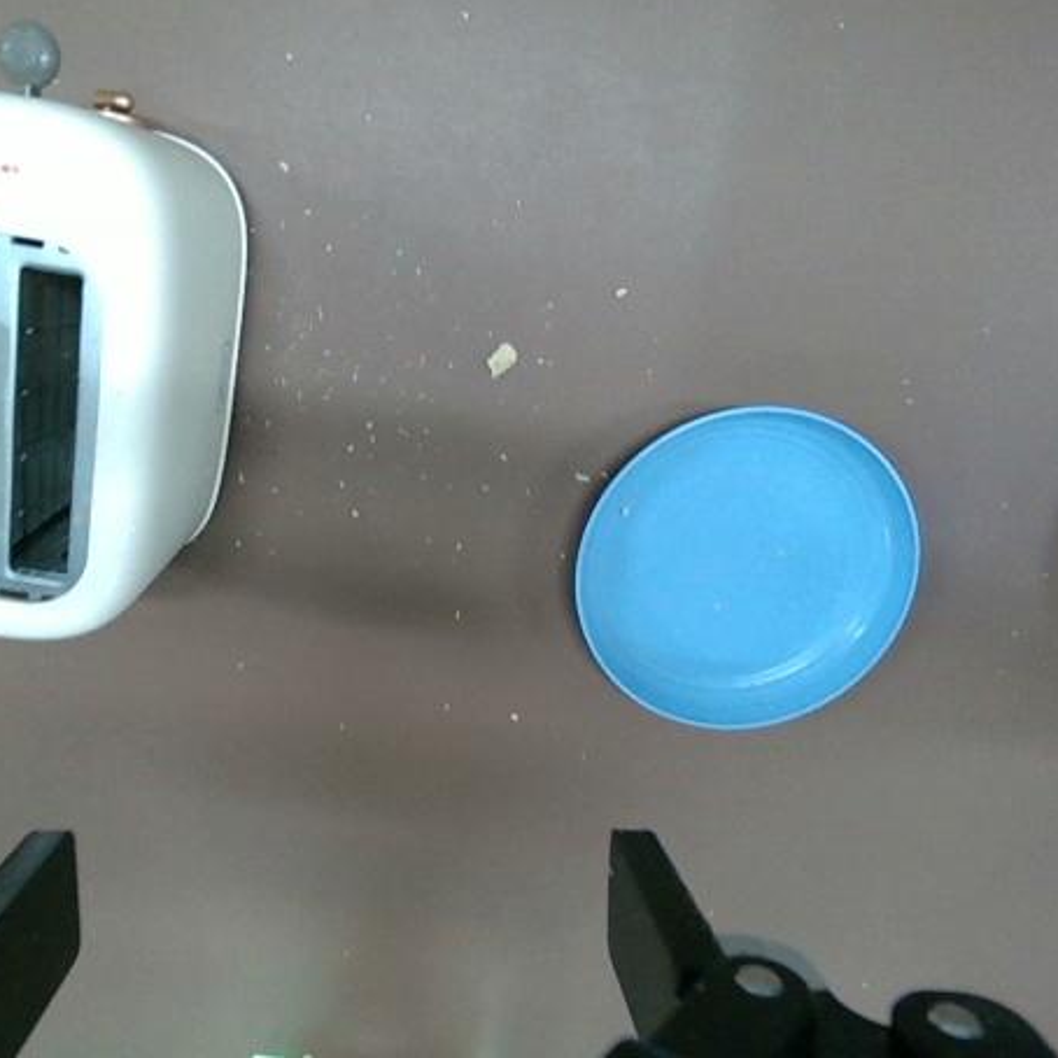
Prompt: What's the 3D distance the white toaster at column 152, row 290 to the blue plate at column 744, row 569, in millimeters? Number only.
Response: 374

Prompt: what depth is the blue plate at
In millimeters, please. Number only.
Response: 537

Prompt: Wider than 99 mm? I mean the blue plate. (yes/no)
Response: Yes

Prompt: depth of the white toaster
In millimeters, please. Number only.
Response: 349

